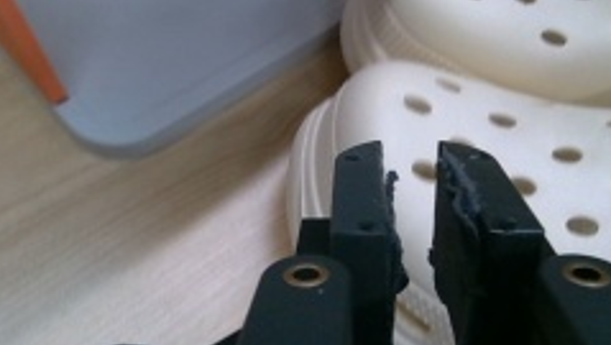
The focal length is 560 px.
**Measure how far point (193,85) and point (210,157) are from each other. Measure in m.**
0.031m.

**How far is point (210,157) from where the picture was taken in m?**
0.233m.

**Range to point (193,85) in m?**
0.236m.

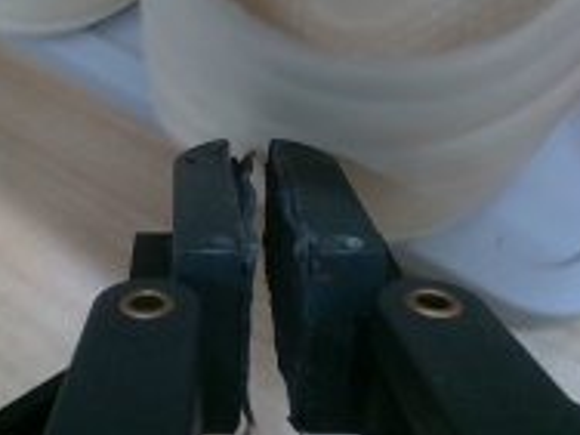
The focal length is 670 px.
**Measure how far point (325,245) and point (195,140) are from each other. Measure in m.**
0.042m.

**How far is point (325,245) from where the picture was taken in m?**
0.076m.

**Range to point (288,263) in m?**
0.081m.

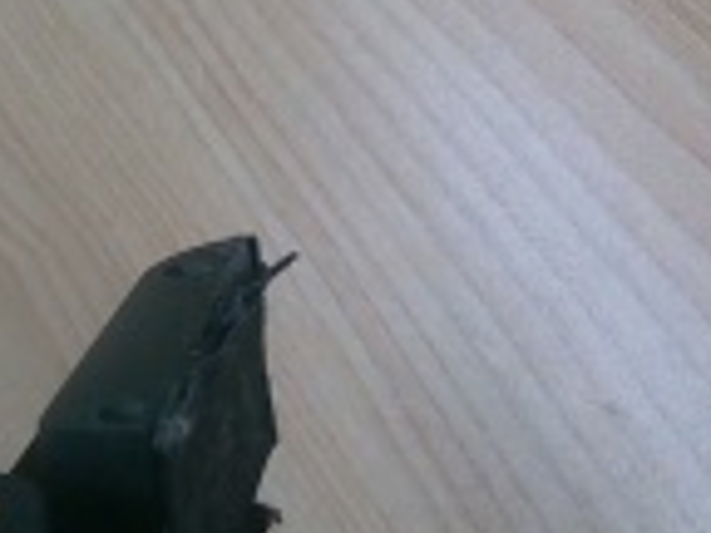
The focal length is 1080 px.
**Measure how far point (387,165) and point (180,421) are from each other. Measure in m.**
0.126m.

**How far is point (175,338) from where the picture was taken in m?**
0.083m.

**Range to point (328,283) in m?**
0.187m.

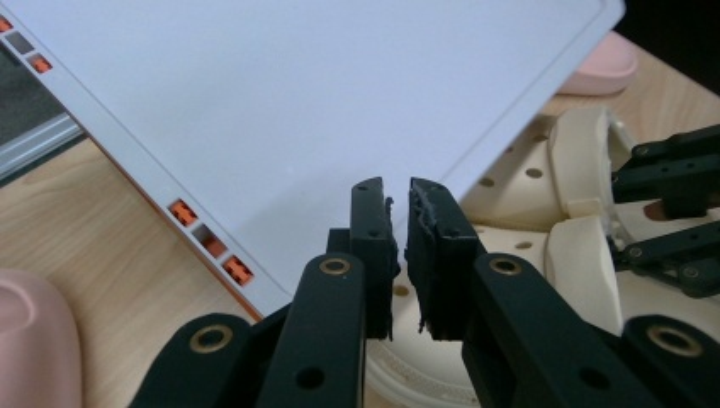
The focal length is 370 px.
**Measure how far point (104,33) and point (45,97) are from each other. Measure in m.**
1.239m.

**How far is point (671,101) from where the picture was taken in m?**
0.425m.

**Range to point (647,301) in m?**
0.182m.

